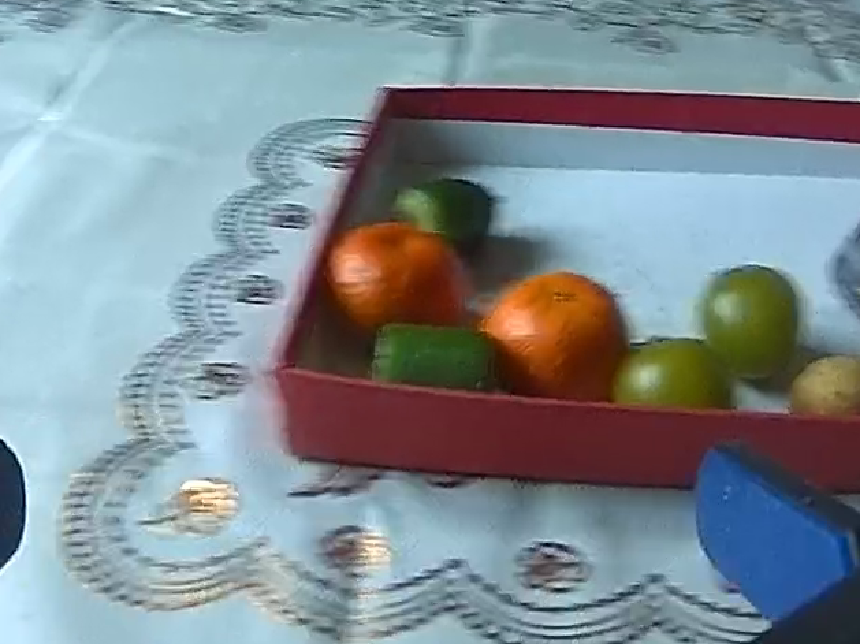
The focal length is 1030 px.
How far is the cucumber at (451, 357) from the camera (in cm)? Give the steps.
Real size ~ 3.3 cm
Opposite edges: (374, 352), (494, 361)
Size in pixels = sqrt((494 - 374)**2 + (361 - 352)**2) = 120 px
Distance = focal length * real size / size in pixels = 1030 * 3.3 / 120 = 28.3 cm
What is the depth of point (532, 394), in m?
0.278
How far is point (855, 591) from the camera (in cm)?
7.7
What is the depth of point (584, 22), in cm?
57.8
